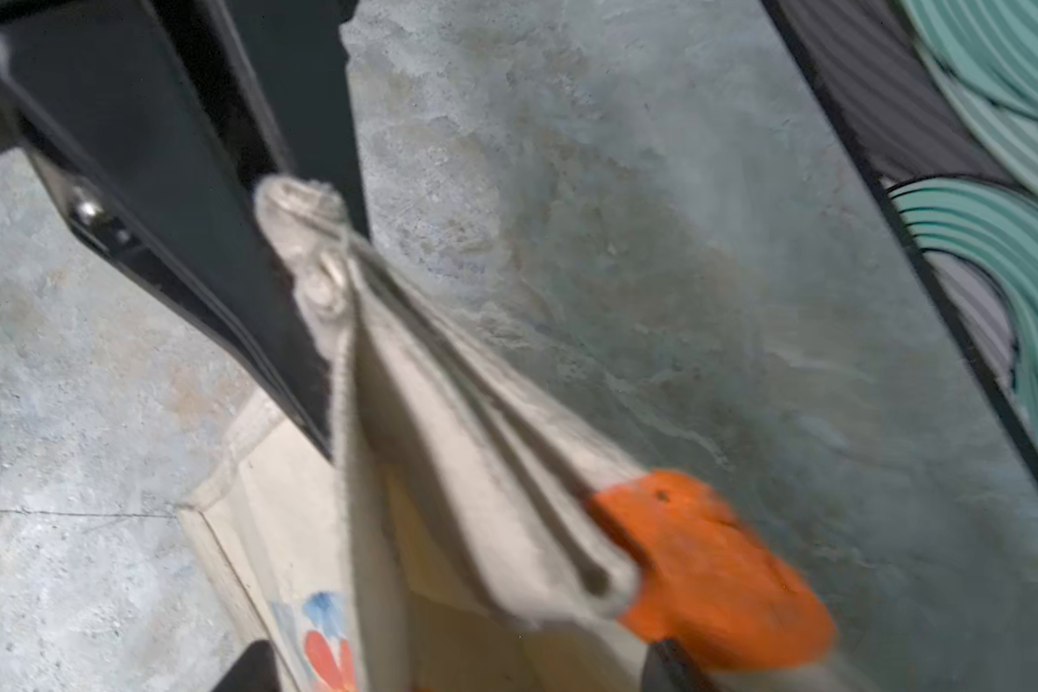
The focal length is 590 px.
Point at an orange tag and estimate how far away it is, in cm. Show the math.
Location: (721, 598)
Opposite edges: (644, 639), (751, 532)
Size in the image = sqrt((751 - 644)^2 + (639 - 532)^2) = 151 px
Physical size: about 2.2 cm
Depth = focal length * physical size / size in the image = 590 * 2.2 / 151 = 8.6 cm
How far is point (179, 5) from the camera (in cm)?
8.9
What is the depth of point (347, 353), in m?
0.09
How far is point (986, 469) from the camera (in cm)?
40.0
